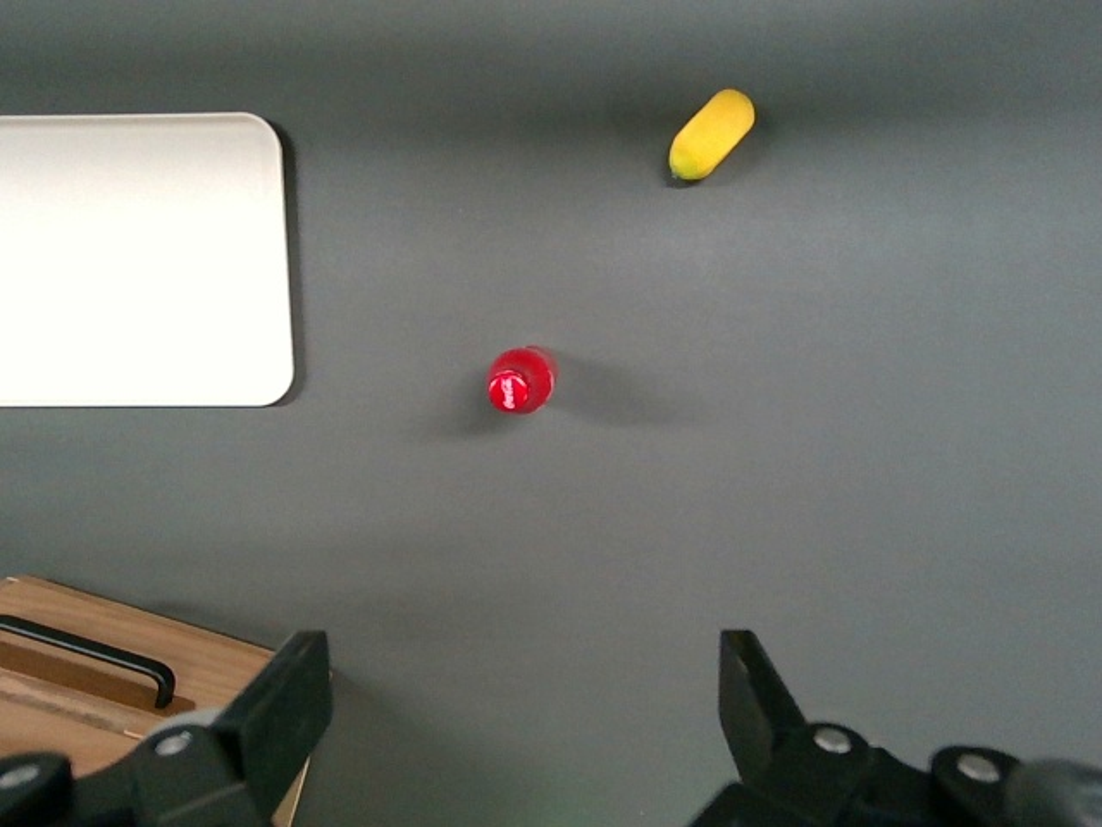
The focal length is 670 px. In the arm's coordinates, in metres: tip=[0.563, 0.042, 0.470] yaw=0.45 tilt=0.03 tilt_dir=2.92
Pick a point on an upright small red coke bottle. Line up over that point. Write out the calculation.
Upright small red coke bottle: pixel (520, 383)
Going straight down, the gripper lands at: (562, 413)
Gap right in the picture: about -0.023 m
Gap up in the picture: about 0.041 m
Picture right, in the arm's axes = (cos(yaw), sin(yaw)) = (cos(0.45), sin(0.45)) = (0.900, 0.435)
Picture up, in the arm's axes = (-sin(yaw), cos(yaw)) = (-0.435, 0.900)
Move = gap right * picture right + gap up * picture up = -0.023 * (0.900, 0.435) + 0.041 * (-0.435, 0.900) = (-0.039, 0.027) m
Goal = tip + move = (0.563, 0.042) + (-0.039, 0.027) = (0.524, 0.069) m
Distance to move = sqrt((-0.039)^2 + 0.027^2) = 0.047 m
Lined up before the move (within 0.02 m)? 0.047 >= 0.02, so no
